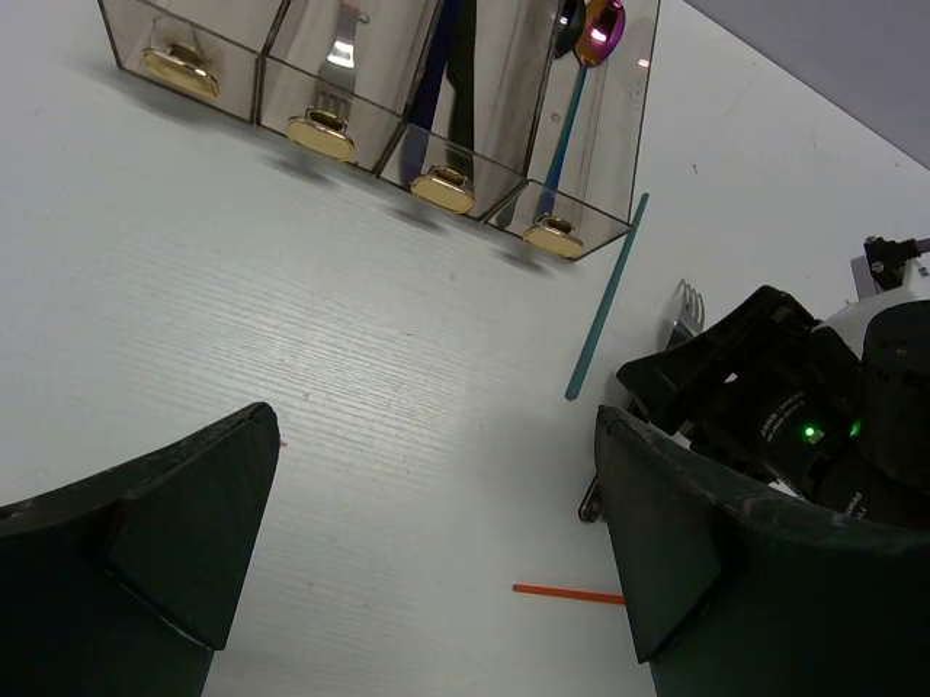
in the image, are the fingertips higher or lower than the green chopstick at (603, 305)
lower
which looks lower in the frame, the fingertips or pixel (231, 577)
pixel (231, 577)
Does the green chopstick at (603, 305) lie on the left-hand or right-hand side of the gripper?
right
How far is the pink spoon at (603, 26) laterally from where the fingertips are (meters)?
0.122 m to the right
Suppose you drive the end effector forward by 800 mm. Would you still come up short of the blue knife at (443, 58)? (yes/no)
no
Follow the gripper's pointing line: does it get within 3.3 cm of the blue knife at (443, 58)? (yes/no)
no
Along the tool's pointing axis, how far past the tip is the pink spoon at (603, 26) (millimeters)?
407 mm
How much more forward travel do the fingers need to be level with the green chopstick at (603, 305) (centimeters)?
21.6 cm
